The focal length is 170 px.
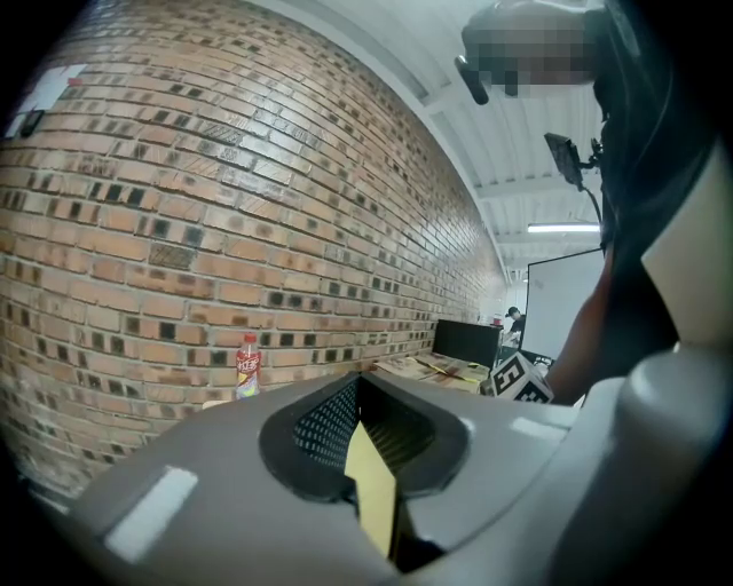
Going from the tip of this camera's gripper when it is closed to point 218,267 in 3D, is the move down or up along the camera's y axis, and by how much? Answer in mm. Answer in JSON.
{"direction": "up", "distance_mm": 114}

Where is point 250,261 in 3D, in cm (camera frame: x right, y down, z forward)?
(-30.6, -7.9, 39.8)

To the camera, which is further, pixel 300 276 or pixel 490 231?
pixel 490 231

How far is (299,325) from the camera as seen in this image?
504 millimetres

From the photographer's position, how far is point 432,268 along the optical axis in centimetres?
101.1

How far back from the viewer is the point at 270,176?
0.398 m

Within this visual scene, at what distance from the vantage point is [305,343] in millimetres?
521

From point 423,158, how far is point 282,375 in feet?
4.335

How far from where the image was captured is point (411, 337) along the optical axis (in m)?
0.918

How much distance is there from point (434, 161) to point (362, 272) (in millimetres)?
1023

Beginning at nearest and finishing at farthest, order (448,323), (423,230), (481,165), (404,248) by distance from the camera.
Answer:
(404,248), (423,230), (448,323), (481,165)

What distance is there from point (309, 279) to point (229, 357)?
0.318 metres

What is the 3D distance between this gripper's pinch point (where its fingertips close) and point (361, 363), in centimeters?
62.7

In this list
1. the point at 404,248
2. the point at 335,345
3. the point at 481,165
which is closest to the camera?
the point at 335,345

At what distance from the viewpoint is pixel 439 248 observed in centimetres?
105.6

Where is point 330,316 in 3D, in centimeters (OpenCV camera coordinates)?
(-12.7, 8.5, 57.6)

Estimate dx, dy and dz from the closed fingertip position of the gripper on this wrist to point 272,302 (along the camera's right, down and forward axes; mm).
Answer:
(-274, -22, 336)

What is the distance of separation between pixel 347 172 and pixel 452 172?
117.5 cm

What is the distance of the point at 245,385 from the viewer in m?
0.348

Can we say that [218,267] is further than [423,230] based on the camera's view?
No

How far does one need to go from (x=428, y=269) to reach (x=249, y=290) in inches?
35.40

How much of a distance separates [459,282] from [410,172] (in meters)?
0.956

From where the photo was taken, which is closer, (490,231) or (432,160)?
(432,160)

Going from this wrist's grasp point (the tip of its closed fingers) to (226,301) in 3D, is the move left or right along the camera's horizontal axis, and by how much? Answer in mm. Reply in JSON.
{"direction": "left", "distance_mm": 364}

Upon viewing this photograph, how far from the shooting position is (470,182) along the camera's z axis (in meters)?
1.511

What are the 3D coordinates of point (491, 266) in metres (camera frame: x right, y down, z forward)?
(1.910, -0.395, 2.317)

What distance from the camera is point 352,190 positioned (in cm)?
58.3
